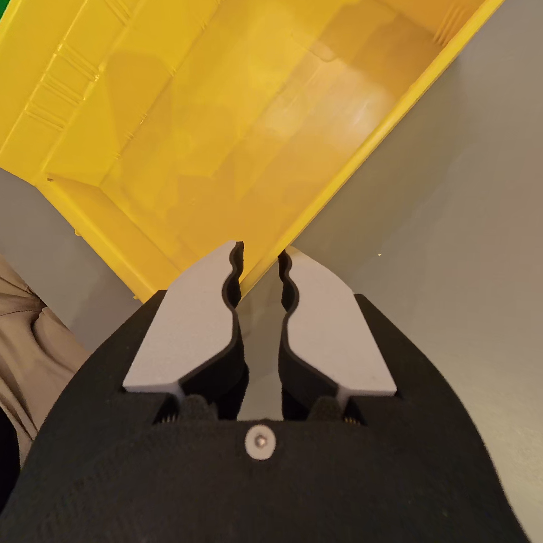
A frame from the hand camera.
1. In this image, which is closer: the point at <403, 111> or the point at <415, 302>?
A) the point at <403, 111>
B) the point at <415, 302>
A
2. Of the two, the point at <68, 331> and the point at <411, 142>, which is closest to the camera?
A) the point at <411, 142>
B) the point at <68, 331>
A
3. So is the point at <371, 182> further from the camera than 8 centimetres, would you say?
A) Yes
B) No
A
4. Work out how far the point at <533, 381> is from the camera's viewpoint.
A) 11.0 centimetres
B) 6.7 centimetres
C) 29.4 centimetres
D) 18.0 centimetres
D
